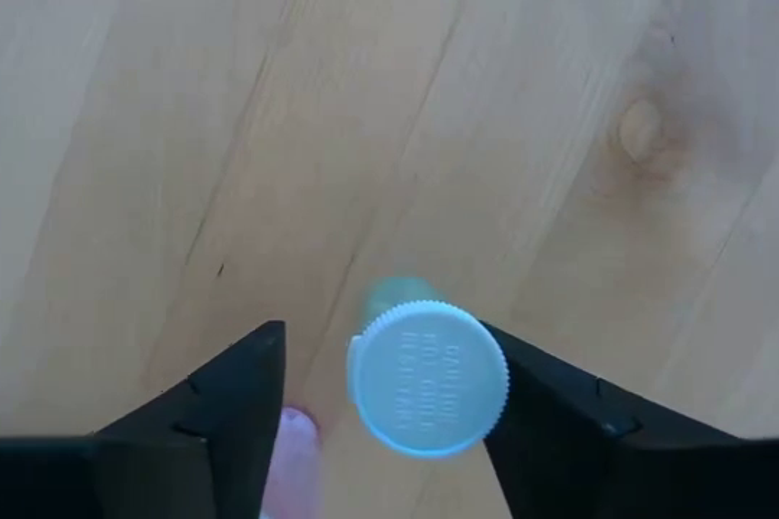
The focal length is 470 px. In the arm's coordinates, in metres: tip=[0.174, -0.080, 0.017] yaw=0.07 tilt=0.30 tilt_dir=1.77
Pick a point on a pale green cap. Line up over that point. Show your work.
Pale green cap: pixel (429, 378)
Spot straight below the gripper: (372, 345)
Error right in the image ≈ 0.007 m
Error up in the image ≈ 0.003 m
Image right, in the arm's axes = (cos(yaw), sin(yaw)) = (cos(0.07), sin(0.07)) = (0.998, 0.070)
Image up, in the arm's axes = (-sin(yaw), cos(yaw)) = (-0.070, 0.998)
Move = error right × image right + error up × image up = 0.007 × (0.998, 0.070) + 0.003 × (-0.070, 0.998) = (0.007, 0.003) m
Target = tip + move = (0.174, -0.080) + (0.007, 0.003) = (0.181, -0.077) m
Length of the move = √(0.007² + 0.003²) = 0.008 m
Already lined up (within 0.02 m)? 0.008 < 0.02, so yes
